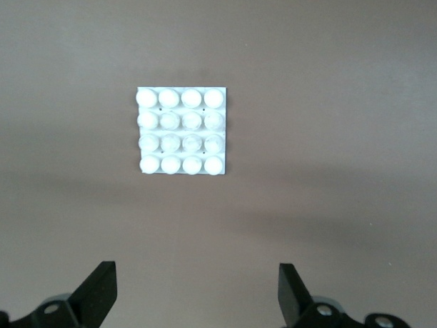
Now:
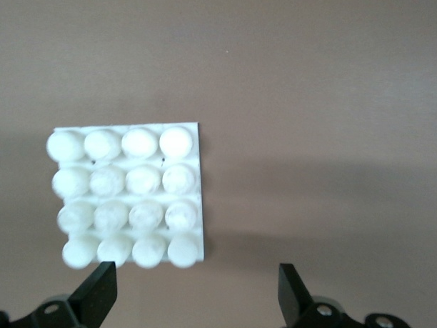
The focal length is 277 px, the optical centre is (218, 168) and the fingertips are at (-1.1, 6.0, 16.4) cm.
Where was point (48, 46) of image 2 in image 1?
[136, 35]
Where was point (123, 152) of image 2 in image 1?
[181, 103]
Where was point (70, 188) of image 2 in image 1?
[149, 122]
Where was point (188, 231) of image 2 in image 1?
[216, 155]
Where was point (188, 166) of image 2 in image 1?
[220, 114]
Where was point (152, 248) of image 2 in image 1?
[195, 161]
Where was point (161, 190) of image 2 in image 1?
[202, 127]
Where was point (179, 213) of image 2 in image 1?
[213, 140]
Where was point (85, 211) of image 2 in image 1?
[156, 138]
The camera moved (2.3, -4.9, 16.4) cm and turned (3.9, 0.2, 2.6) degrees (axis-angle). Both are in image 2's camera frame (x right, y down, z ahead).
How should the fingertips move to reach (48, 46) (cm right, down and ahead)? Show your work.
In image 1: (136, 35)
Lens distortion: small
Corrected for the turn = (136, 35) rotated by (-3.9, -0.2, -2.6) degrees = (132, 61)
Disparity in x = 132 - 48 = 84 px
Pixels from centre = 132 - 218 = -86 px
Depth = (focal length * move right - pixels from centre * move ahead) / disparity = (277 * 2.3 - (-86) * 16.4) / 84 = (637.1 - (-1410.4)) / 84 = 2047.5 / 84 = 24.4 cm
Right of the camera ~ -15.2 cm
Down from the camera ~ -10.9 cm
From the fingertips = (right, down, depth) - fingertips = (-15.2, -10.9, 24.4) - (-1.1, 6.0, 16.4) = (-14.1, -16.9, 8.0) cm
Is that point where the fingertips would close? no
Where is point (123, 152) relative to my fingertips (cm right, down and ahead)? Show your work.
In image 1: (181, 103)
Lens distortion: small
Corrected for the turn = (181, 103) rotated by (-3.9, -0.2, -2.6) degrees = (178, 124)
Disparity in x = 178 - 123 = 55 px
Pixels from centre = 178 - 218 = -40 px
Depth = (focal length * move right - pixels from centre * move ahead) / disparity = (277 * 2.3 - (-40) * 16.4) / 55 = (637.1 - (-656)) / 55 = 1293.1 / 55 = 23.5 cm
Right of the camera = (x - centre x) * depth / focal length = (123 - 218) * 23.5 / 277 = -8.1 cm
Down from the camera = (y - centre y) * depth / focal length = (152 - 168) * 23.5 / 277 = -1.4 cm
From the fingertips = (right, down, depth) - fingertips = (-8.1, -1.4, 23.5) - (-1.1, 6.0, 16.4) = (-7.0, -7.4, 7.1) cm
Is that point where the fingertips would close? no
